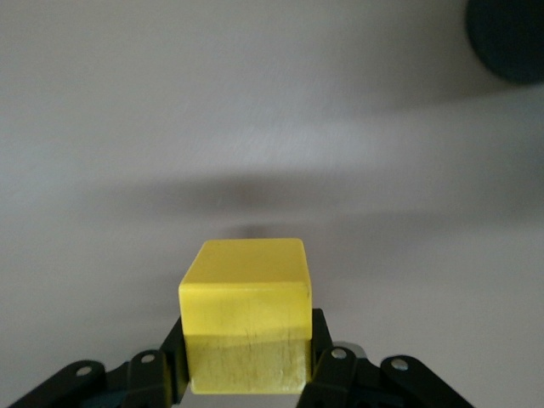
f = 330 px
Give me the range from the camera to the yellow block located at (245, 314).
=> 0.124 m
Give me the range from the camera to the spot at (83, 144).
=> 0.253 m
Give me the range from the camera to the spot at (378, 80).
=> 0.243 m
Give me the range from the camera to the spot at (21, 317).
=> 0.272 m
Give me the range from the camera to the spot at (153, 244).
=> 0.262 m
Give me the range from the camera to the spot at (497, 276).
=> 0.259 m
